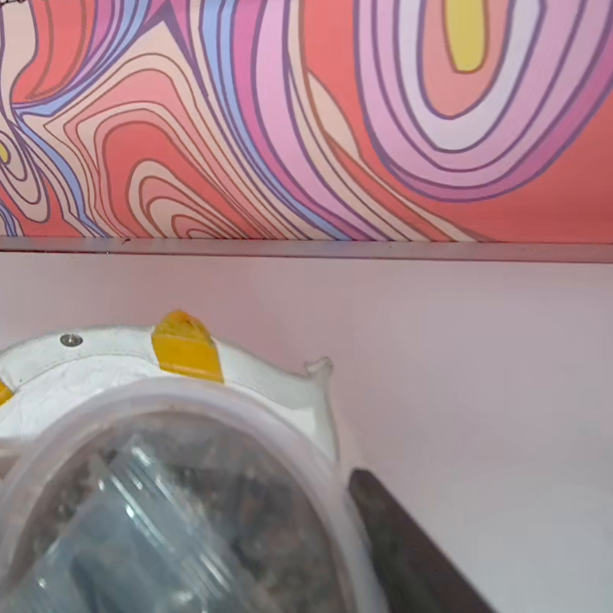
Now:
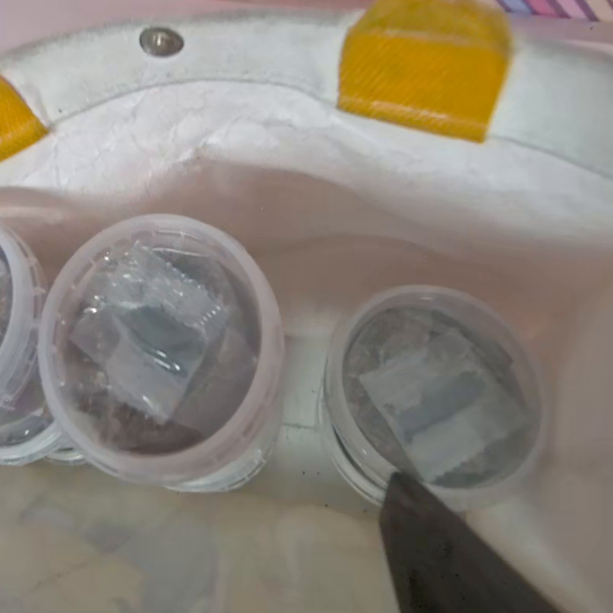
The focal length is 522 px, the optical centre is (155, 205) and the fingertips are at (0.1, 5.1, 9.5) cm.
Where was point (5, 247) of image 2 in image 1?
out of view
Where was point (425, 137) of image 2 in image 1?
[201, 381]
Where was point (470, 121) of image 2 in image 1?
[215, 374]
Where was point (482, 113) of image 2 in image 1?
[218, 371]
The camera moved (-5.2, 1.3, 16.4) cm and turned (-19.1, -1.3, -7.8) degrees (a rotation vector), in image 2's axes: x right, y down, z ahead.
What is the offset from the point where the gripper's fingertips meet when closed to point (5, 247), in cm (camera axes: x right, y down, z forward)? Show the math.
Same point in image 1: out of view, so can't triangulate
Estimated depth ≈ 16.6 cm
Right of the camera = (x - centre x) · depth / focal length = (5 - 155) · 16.6 / 522 = -4.8 cm
Down from the camera = (y - centre y) · depth / focal length = (247 - 205) · 16.6 / 522 = 1.3 cm
From the fingertips = (right, down, depth) - fingertips = (-4.8, 1.3, 16.6) - (0.1, 5.1, 9.5) = (-4.9, -3.8, 7.1) cm
Between the fingers? no
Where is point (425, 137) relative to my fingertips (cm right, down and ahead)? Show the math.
Same point in image 1: (201, 381)
Lens distortion: small
Corrected for the turn = (201, 381) rotated by (19.1, 1.3, 7.8) degrees = (199, 206)
Parallax in x = 199 - 425 = -226 px
Pixels from centre = 199 - 155 = 44 px
Depth = (focal length · move right - pixels from centre · move ahead) / parallax = (522 · (-5.2) - 44 · 16.4) / (-226) = (-2714.4 - 721.6) / (-226) = -3436 / (-226) = 15.2 cm
Right of the camera ≈ 7.9 cm
Down from the camera ≈ -1.8 cm
From the fingertips = (right, down, depth) - fingertips = (7.9, -1.8, 15.2) - (0.1, 5.1, 9.5) = (7.8, -6.9, 5.7) cm
Between the fingers? no
